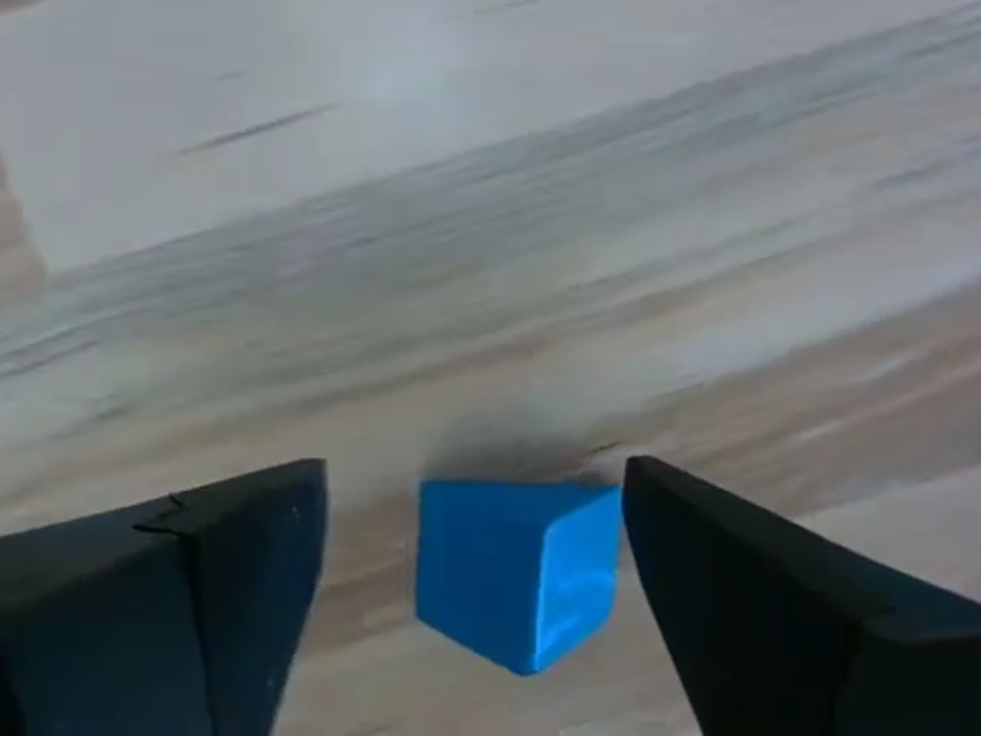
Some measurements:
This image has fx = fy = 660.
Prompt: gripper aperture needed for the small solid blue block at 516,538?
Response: Approximately 3.8 cm.

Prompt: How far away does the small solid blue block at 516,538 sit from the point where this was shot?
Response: Approximately 11.7 cm.

